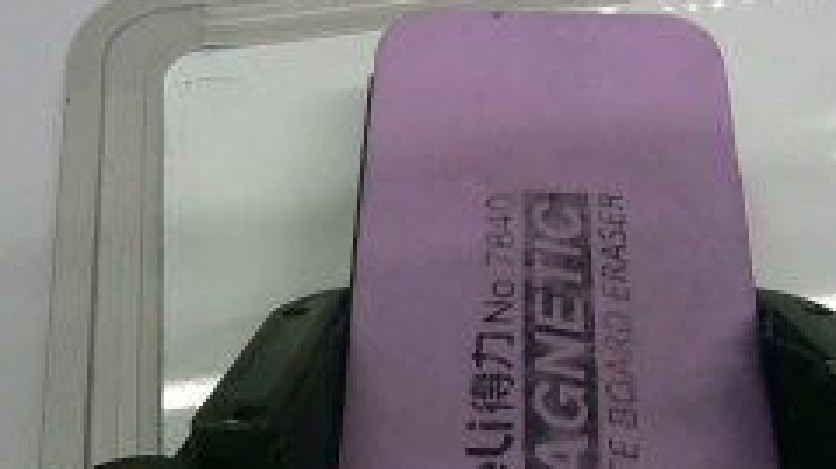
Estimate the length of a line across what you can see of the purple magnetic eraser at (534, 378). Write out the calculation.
Physical size ~ 4.5 cm
Opposite edges: (348, 378), (760, 378)
Apparent size = 760 - 348 = 412 px
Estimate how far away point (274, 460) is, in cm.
6.6
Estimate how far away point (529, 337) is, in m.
0.084
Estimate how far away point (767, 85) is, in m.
0.140
